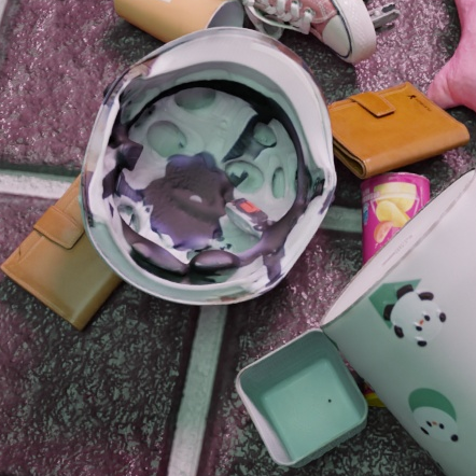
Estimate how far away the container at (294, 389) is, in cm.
87.3
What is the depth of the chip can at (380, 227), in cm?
93.2
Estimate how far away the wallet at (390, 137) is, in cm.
98.6
